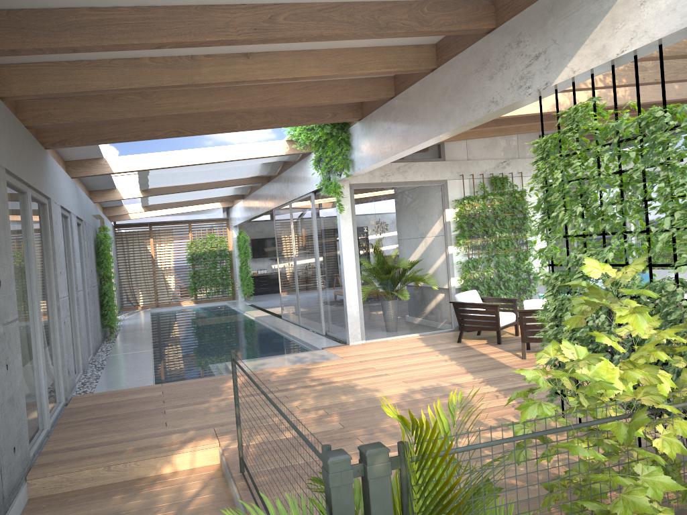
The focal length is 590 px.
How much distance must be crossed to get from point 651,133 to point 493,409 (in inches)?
112

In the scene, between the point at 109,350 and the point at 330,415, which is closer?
the point at 330,415

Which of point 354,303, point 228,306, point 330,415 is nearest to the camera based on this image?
point 330,415

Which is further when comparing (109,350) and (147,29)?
(109,350)

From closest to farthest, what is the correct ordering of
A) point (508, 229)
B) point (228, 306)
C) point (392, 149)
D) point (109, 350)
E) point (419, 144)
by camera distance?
point (419, 144) → point (392, 149) → point (508, 229) → point (109, 350) → point (228, 306)

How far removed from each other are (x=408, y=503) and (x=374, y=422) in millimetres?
3403

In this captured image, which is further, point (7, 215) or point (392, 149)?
point (392, 149)

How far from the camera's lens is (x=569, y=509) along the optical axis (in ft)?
7.90

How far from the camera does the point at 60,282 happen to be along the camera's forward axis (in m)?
7.39

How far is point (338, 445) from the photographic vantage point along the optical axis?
4.83 meters

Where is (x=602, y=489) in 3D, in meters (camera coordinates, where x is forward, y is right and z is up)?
(2.37, 1.03, -0.92)

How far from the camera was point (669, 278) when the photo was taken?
12.5 ft

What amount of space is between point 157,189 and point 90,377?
638cm

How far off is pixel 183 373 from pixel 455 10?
21.1 ft

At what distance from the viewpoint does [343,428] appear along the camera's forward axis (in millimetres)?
5270

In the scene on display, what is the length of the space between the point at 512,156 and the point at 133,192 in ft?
28.2

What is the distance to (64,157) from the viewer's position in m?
9.39

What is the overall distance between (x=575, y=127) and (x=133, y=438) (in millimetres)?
4638

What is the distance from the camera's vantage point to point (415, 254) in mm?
10237

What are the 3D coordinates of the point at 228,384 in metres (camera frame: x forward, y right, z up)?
(7.48, -1.45, -1.60)

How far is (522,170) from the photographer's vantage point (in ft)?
35.6

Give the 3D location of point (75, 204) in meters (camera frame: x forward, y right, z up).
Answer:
(9.72, -4.38, 0.87)

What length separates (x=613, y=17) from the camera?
12.9 feet
